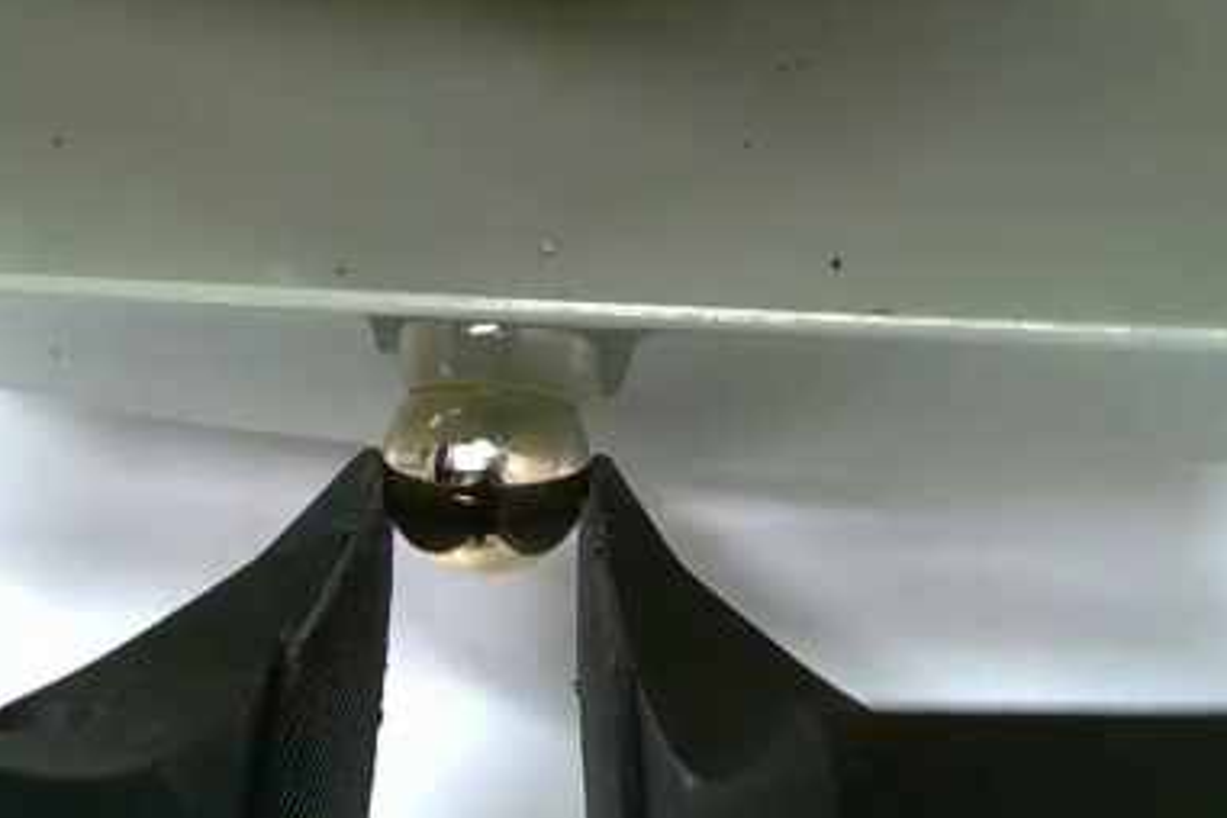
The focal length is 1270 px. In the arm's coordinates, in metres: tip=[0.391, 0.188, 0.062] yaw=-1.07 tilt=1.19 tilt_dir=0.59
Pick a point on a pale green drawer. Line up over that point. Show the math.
Pale green drawer: pixel (539, 101)
Going straight down, the gripper lands at: (485, 487)
Offset right in the picture: about 0.000 m
Offset up in the picture: about 0.067 m
Picture right, in the arm's axes = (cos(yaw), sin(yaw)) = (cos(-1.07), sin(-1.07)) = (0.480, -0.877)
Picture up, in the arm's axes = (-sin(yaw), cos(yaw)) = (0.877, 0.480)
Move = offset right * picture right + offset up * picture up = 0.000 * (0.480, -0.877) + 0.067 * (0.877, 0.480) = (0.059, 0.032) m
Target = tip + move = (0.391, 0.188) + (0.059, 0.032) = (0.450, 0.220) m
Distance to move = sqrt(0.059^2 + 0.032^2) = 0.067 m
Already lined up (within 0.02 m)? 0.067 >= 0.02, so no
